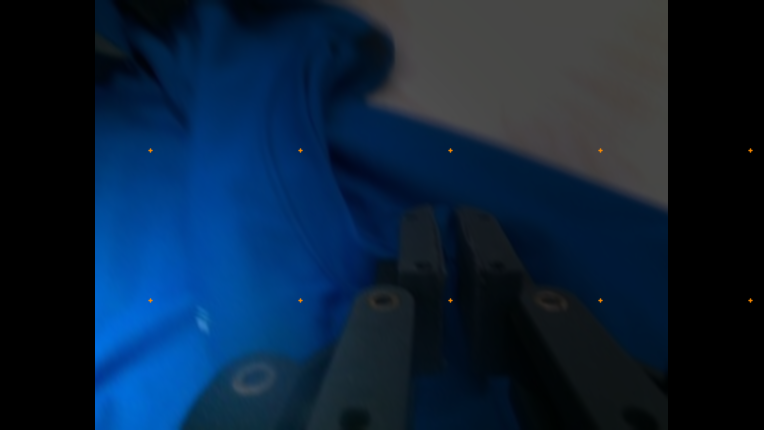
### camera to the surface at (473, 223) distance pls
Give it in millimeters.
about 93 mm

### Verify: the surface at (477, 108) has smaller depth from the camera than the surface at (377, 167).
nope

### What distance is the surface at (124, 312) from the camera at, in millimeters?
about 103 mm

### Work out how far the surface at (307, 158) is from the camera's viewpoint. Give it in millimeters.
about 121 mm

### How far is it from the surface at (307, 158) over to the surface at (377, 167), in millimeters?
about 22 mm

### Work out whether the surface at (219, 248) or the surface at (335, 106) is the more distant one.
the surface at (335, 106)

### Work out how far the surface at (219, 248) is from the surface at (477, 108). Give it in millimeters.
about 117 mm

